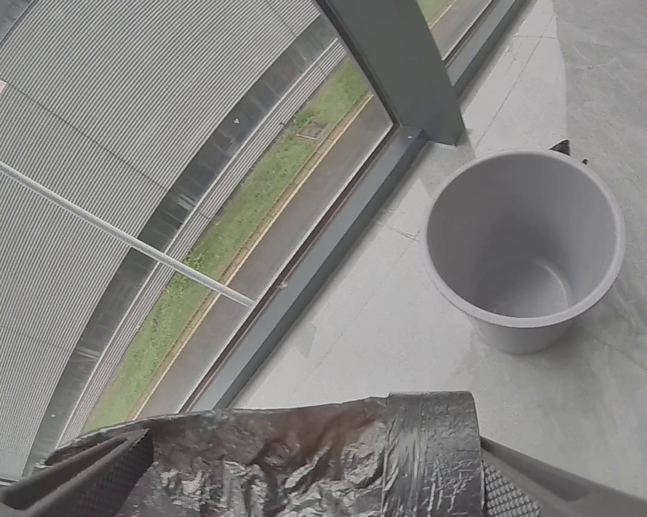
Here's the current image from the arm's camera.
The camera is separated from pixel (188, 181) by 19.5 inches.
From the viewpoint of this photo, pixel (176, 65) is 16.0 inches away.
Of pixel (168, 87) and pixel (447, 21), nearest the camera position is pixel (168, 87).
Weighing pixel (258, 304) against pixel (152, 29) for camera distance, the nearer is pixel (152, 29).
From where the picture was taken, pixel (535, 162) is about 13.1 inches away.
